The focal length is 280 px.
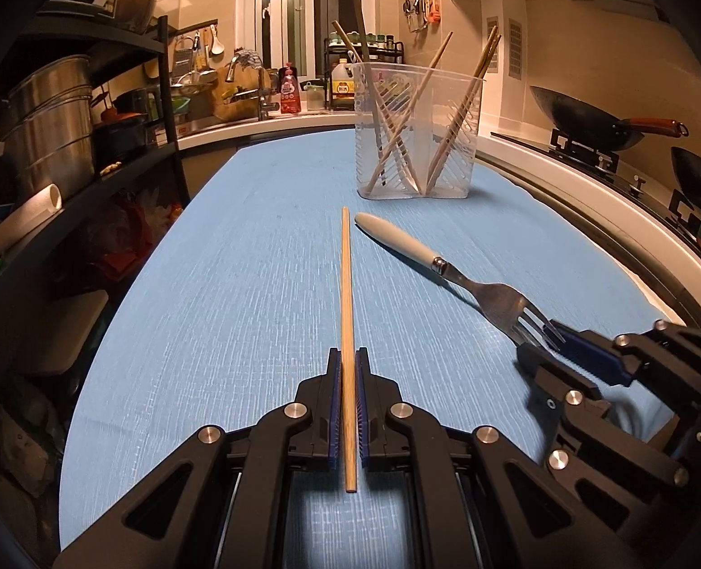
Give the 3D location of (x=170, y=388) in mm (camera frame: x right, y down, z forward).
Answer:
(-92, 53, 114)

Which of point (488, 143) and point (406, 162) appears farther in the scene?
point (488, 143)

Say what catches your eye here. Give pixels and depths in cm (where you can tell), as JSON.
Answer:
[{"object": "clear utensil holder", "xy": [417, 134]}, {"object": "blue table", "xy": [213, 264], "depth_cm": 20.3}]

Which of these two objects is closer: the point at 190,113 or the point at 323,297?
the point at 323,297

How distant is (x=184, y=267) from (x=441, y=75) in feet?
1.029

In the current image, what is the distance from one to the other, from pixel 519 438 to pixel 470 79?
1.073ft

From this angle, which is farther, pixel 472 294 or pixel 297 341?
pixel 472 294

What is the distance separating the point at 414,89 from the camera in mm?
232

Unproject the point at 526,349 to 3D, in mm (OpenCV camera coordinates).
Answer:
(88, 32, 115)

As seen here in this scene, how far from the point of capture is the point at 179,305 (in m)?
0.164

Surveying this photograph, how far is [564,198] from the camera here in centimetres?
34.1

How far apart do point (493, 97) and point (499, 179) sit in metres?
0.856

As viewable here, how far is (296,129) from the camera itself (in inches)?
32.60

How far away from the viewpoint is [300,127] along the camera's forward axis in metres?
0.825

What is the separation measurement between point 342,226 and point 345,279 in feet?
0.261

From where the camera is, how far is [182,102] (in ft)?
2.984

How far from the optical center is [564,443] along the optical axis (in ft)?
0.216

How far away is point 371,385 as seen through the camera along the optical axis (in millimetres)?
94
